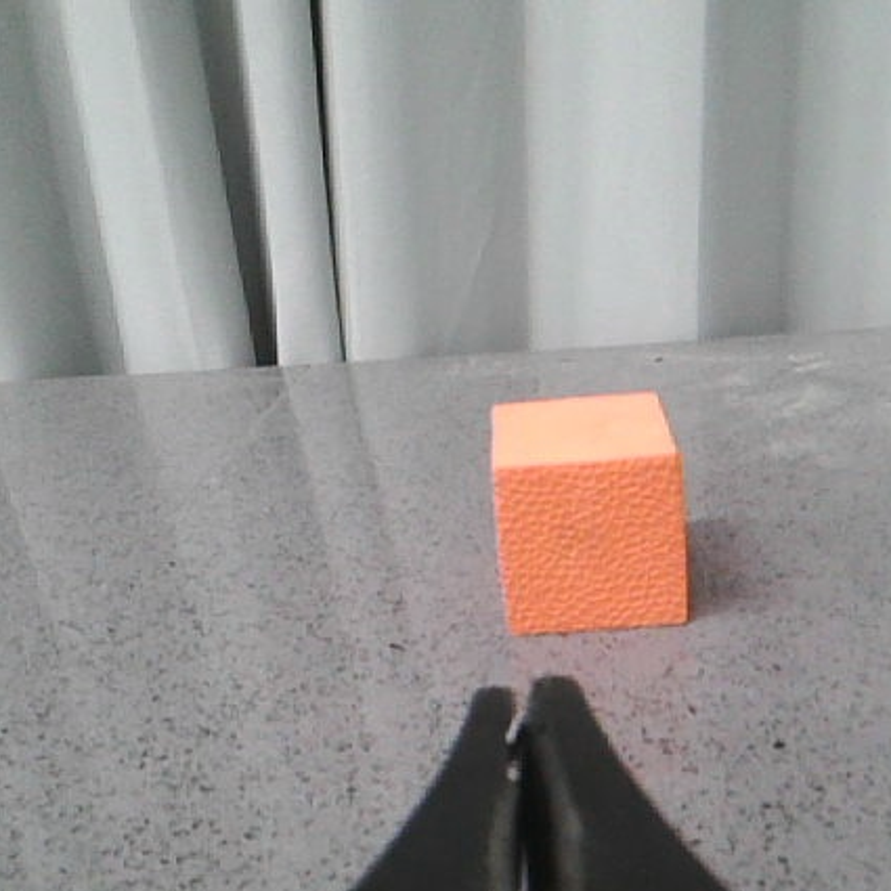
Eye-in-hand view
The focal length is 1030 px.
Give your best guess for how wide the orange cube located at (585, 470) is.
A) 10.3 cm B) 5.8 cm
B
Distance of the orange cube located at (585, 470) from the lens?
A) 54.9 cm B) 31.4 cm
B
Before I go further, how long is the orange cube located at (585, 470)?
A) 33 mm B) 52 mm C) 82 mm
C
